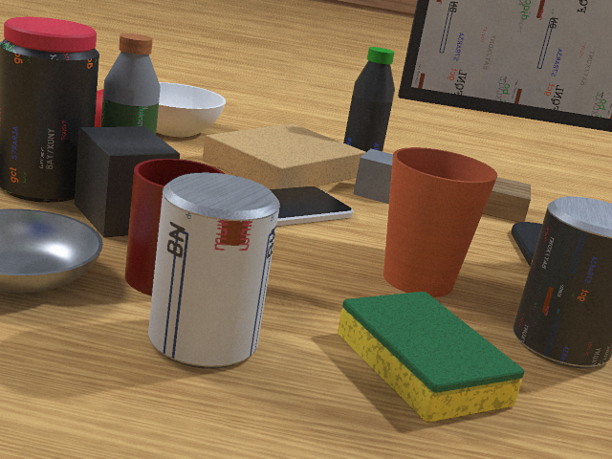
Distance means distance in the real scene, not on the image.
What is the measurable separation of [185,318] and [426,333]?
16.6cm

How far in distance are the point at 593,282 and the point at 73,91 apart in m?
0.447

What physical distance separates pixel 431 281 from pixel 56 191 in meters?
0.337

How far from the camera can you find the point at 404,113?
4.276 ft

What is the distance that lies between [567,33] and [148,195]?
0.388 m

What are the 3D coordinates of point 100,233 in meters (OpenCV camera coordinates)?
(-0.172, 0.004, 0.701)

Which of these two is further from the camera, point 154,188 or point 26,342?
point 154,188

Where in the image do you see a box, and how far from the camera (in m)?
[282, 156], 0.891 m

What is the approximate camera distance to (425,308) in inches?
23.86

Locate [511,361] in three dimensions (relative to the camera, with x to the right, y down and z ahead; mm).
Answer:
(134, 87, 552)

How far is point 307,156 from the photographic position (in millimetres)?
905

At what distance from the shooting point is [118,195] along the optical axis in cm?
68.9

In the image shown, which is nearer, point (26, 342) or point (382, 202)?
point (26, 342)

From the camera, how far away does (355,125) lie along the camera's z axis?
979mm

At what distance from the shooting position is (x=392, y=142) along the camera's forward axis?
3.700 feet

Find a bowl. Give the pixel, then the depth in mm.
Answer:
(17,249), 640 mm

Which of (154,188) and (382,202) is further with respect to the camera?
(382,202)

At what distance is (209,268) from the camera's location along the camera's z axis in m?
0.506

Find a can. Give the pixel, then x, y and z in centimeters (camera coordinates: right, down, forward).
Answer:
(580, 281), at (19.3, 3.6, 59.2)

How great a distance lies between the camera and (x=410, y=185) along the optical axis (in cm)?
65.7
